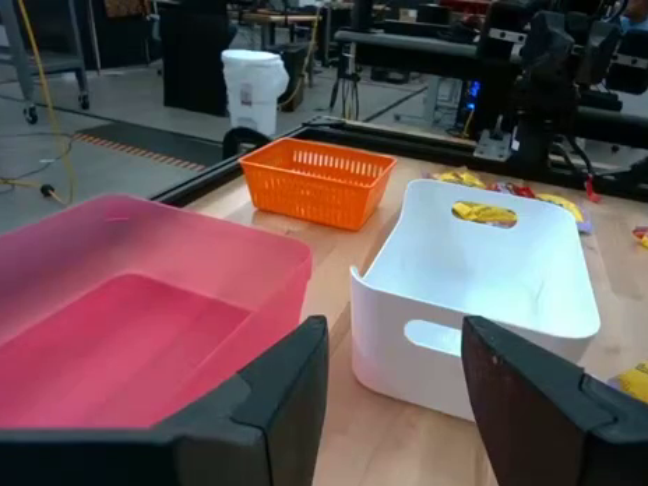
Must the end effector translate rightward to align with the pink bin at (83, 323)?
no

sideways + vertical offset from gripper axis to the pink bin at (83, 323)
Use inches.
8.1 in left; 3.9 in down

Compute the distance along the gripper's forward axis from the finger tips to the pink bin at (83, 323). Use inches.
around 7.4 in

